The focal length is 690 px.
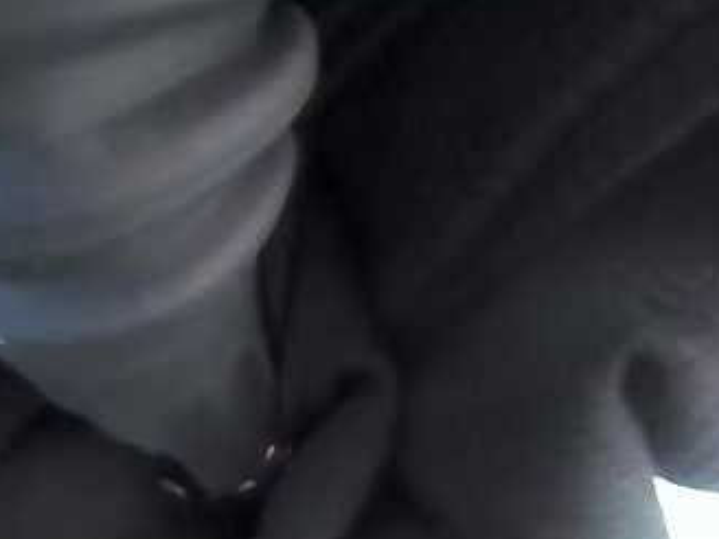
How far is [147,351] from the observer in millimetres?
61

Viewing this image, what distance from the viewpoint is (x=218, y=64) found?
0.062 m

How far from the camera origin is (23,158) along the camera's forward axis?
6.7cm

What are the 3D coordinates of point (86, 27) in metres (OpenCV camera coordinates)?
(-0.021, -0.018, 0.058)

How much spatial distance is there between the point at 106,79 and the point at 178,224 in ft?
0.042

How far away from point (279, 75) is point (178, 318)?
2.2 cm

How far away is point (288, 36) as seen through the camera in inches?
2.71

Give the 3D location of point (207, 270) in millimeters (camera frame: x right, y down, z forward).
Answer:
(-13, 0, 61)

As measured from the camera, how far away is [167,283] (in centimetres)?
6.3

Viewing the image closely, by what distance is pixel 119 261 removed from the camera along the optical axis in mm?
63

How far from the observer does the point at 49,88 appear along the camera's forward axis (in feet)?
0.202

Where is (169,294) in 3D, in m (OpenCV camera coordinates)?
(-0.017, 0.002, 0.062)

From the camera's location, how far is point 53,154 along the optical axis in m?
0.066

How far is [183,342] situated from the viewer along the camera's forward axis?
0.202ft
